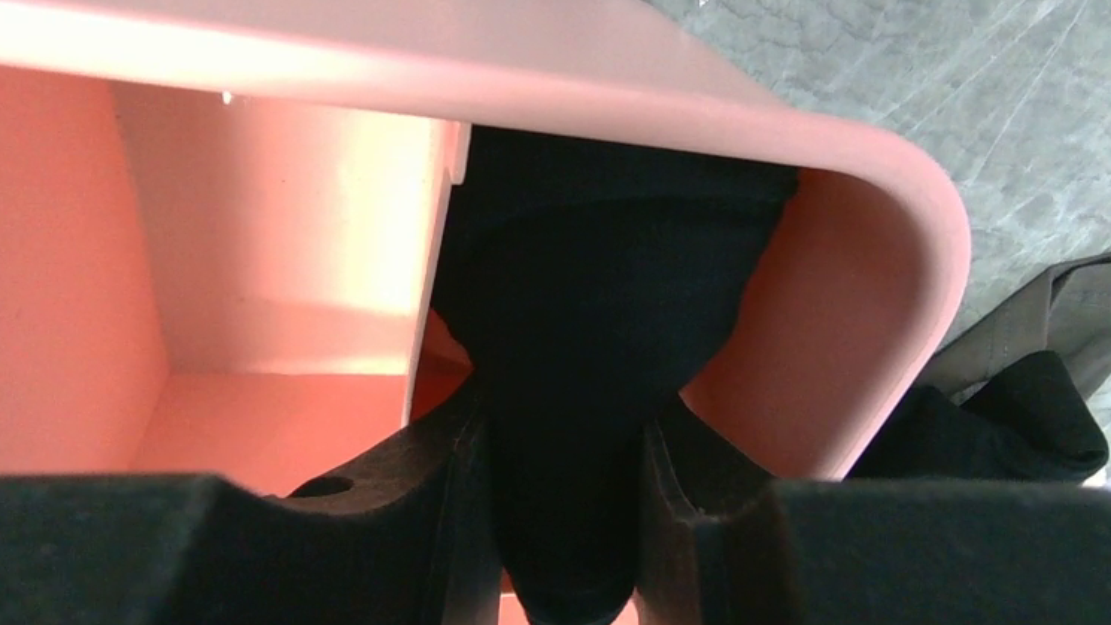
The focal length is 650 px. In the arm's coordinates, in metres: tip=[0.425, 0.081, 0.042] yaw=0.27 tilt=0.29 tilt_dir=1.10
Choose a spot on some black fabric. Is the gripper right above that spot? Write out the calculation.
Black fabric: at (609, 234)
Where the gripper would land: (575, 364)
Offset right in the picture ≈ 0.002 m
Offset up in the picture ≈ 0.055 m
Picture right, in the arm's axes = (cos(yaw), sin(yaw)) = (cos(0.27), sin(0.27)) = (0.964, 0.267)
Picture up, in the arm's axes = (-sin(yaw), cos(yaw)) = (-0.267, 0.964)
Move = offset right · picture right + offset up · picture up = 0.002 · (0.964, 0.267) + 0.055 · (-0.267, 0.964) = (-0.013, 0.054) m
Target = tip + move = (0.425, 0.081) + (-0.013, 0.054) = (0.412, 0.135) m
Length of the move = √((-0.013)² + 0.054²) = 0.056 m
Lined up (within 0.02 m)? 0.056 ≥ 0.02, so no
